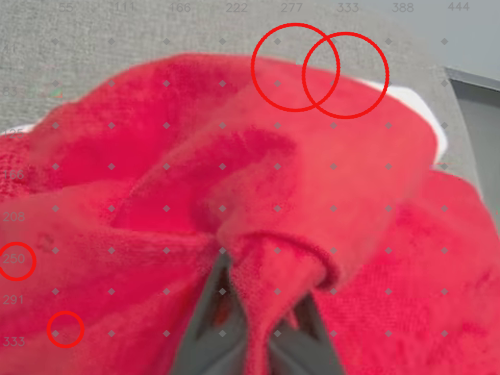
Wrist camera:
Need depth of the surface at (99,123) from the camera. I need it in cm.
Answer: 15.0
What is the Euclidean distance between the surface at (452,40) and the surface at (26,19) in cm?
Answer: 65.1
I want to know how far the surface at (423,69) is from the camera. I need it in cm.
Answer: 34.7
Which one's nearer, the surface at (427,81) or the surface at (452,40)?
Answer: surface at (427,81)
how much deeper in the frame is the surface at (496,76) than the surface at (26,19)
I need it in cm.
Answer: 56.8
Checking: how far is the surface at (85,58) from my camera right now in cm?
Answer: 25.4
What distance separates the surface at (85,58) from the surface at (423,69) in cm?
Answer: 21.7
